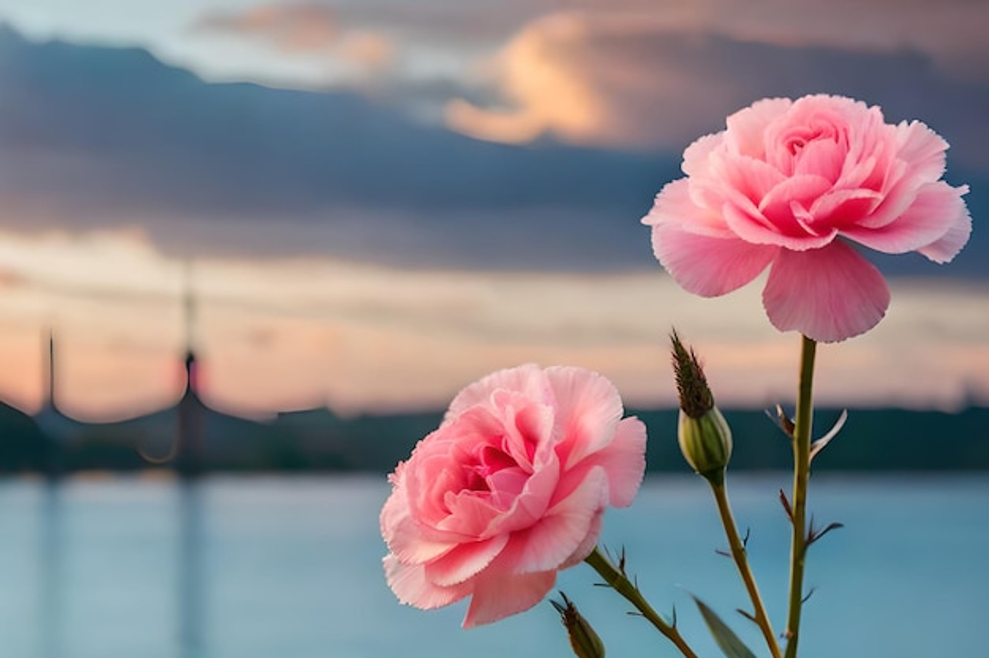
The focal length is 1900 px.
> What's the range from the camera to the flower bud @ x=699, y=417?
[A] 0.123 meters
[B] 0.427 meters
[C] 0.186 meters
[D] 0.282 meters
[B] 0.427 meters
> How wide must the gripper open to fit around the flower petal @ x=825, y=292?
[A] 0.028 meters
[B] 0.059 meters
[A] 0.028 meters
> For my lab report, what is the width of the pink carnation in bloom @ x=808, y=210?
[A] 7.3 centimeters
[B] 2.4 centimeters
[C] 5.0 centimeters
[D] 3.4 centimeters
[A] 7.3 centimeters
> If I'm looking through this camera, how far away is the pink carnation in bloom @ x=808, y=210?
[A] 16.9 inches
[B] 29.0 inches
[A] 16.9 inches
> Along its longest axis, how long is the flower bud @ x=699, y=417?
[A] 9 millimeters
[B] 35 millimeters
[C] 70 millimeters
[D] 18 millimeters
[B] 35 millimeters
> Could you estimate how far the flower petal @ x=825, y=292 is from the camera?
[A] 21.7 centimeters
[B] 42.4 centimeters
[B] 42.4 centimeters
